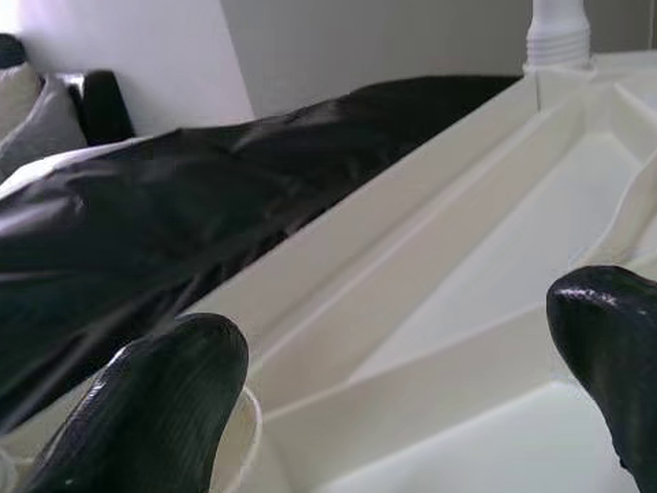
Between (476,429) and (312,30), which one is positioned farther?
(312,30)

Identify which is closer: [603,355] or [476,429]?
[603,355]

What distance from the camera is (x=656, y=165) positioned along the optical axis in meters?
0.218

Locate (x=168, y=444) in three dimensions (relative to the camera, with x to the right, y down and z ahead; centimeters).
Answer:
(-2.0, 2.5, 7.0)

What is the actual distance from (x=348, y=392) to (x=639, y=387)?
82mm

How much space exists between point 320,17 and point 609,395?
868 mm

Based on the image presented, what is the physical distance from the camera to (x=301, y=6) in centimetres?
85.5

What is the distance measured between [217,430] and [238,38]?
0.845 meters

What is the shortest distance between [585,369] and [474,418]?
6.5cm

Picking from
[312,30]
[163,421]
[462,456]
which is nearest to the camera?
[163,421]

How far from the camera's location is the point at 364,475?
0.142m

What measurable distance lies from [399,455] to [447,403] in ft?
0.062

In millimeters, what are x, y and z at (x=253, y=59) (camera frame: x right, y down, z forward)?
(-115, -286, 861)

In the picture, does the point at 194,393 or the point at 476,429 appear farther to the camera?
the point at 476,429

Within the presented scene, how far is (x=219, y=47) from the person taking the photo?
876 millimetres

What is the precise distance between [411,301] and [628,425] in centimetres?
12.9

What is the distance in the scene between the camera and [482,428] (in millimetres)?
146

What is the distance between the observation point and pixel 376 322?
19.3cm

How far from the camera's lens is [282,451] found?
140mm

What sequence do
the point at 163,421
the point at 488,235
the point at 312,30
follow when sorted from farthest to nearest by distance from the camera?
the point at 312,30 → the point at 488,235 → the point at 163,421

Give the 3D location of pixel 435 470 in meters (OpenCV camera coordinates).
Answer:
(0.027, 0.057, 0.138)

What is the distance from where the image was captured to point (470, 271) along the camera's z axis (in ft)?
0.712

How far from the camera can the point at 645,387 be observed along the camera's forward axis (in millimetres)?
71
